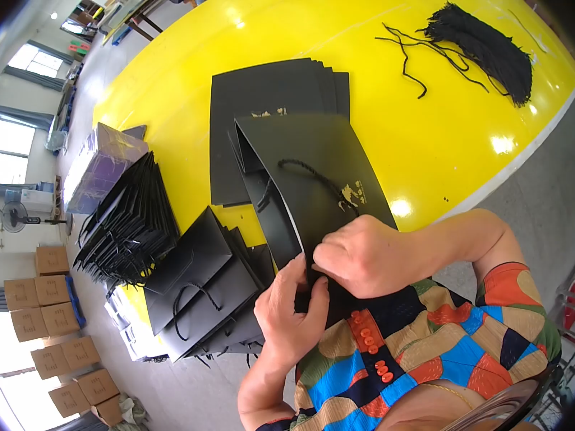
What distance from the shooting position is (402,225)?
34.3 cm

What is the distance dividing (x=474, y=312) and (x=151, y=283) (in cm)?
62.9

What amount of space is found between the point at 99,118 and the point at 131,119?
0.403 meters

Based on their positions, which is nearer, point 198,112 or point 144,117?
point 198,112

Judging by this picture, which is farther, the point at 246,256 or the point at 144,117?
the point at 144,117

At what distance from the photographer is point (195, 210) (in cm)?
45.7

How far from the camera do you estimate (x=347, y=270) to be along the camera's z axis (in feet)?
0.585

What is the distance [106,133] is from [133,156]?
0.104m

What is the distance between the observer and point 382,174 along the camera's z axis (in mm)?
354

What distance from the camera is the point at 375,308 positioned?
0.259 metres

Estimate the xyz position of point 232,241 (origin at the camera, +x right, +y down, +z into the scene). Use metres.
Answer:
(-0.103, 0.048, 0.408)

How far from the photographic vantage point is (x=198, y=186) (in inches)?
18.03

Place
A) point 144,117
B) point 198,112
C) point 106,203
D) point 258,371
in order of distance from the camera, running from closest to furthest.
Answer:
point 258,371
point 106,203
point 198,112
point 144,117

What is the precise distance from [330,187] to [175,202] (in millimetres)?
385

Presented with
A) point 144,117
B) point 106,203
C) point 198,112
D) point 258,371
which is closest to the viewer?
point 258,371

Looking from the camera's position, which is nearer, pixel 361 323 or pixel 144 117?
pixel 361 323

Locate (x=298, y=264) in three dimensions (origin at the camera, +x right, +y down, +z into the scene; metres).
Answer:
(0.010, 0.047, 0.207)

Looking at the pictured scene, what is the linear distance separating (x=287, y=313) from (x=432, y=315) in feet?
0.600

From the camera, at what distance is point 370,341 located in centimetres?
21.9

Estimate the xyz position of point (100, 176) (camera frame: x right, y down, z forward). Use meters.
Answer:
(-0.459, -0.103, 0.391)

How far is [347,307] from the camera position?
277mm

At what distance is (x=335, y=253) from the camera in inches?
7.43

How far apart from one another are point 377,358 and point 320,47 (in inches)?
23.36
